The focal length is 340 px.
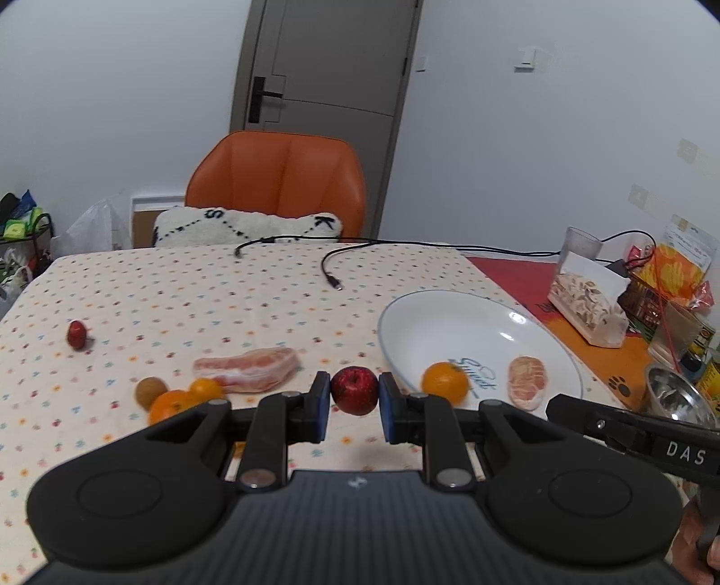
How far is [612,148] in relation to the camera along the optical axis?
25.18 inches

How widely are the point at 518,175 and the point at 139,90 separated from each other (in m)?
1.654

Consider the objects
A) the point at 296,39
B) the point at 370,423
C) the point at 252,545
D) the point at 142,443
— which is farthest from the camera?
the point at 296,39

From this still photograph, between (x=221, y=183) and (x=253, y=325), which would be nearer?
(x=253, y=325)

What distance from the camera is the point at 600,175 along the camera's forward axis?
2.282ft

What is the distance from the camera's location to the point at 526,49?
0.799 metres

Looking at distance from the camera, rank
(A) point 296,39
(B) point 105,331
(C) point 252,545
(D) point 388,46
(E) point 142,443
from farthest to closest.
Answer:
(D) point 388,46
(A) point 296,39
(B) point 105,331
(E) point 142,443
(C) point 252,545

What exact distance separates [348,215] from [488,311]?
0.510 m

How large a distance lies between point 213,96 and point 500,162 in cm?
128.3

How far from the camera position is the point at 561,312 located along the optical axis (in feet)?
1.551

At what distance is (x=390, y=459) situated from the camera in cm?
21.4

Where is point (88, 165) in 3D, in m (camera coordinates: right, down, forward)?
(-1.306, -0.660, 1.137)

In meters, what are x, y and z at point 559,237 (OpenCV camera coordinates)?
(0.612, -0.192, 0.867)

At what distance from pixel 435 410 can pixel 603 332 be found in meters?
0.447

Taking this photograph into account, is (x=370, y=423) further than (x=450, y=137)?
No

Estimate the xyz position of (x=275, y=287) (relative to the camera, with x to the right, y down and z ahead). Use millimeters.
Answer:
(-98, -16, 394)

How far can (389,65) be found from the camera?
4.711ft

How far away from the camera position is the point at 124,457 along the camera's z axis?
5.5 centimetres

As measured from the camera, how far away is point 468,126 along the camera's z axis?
46.04 inches

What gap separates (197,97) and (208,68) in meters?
0.155

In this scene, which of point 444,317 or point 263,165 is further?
point 263,165

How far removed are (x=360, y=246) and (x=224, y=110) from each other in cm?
126.9

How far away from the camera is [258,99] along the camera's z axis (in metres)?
1.326
